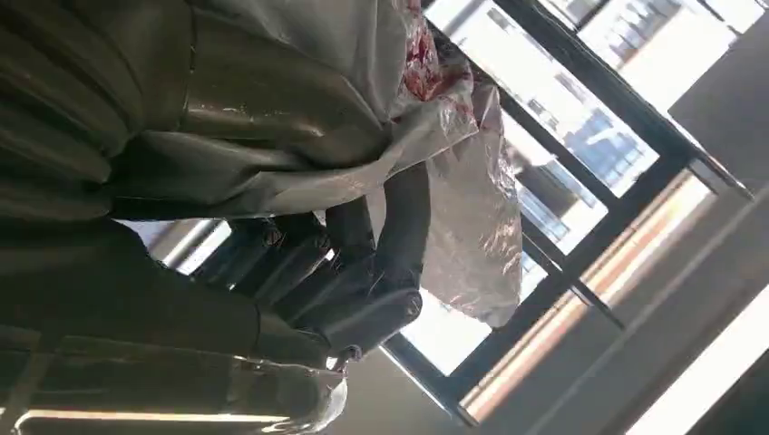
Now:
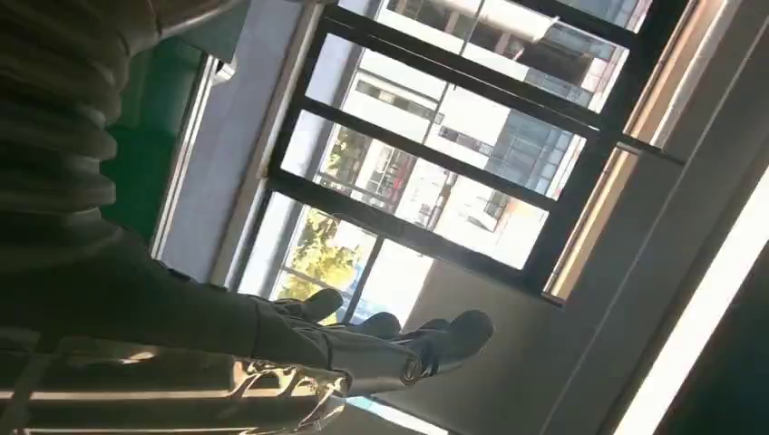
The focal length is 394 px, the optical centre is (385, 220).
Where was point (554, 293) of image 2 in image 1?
[471, 410]
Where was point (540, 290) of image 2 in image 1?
[457, 403]
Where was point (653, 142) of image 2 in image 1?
[604, 299]
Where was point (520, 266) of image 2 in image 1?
[447, 374]
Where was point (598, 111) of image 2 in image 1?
[565, 252]
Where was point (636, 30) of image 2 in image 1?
[619, 194]
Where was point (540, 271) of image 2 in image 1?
[463, 385]
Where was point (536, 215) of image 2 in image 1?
[478, 327]
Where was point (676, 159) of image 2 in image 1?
[618, 321]
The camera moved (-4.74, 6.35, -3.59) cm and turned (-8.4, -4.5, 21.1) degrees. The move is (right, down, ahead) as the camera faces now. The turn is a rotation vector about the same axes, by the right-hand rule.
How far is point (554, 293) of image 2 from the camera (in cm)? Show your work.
In image 1: (471, 410)
Lens distortion: small
Corrected for the turn = (471, 410) rotated by (8.4, 4.5, -21.1) degrees = (550, 301)
Parallax in y = 301 - 293 = 8 px, too small to triangulate
Depth ~ 255.4 cm
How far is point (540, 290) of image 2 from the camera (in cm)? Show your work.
In image 1: (457, 403)
Lens distortion: small
Corrected for the turn = (457, 403) rotated by (8.4, 4.5, -21.1) degrees = (534, 299)
Parallax in y = 299 - 290 = 9 px, too small to triangulate
Depth ~ 257.4 cm
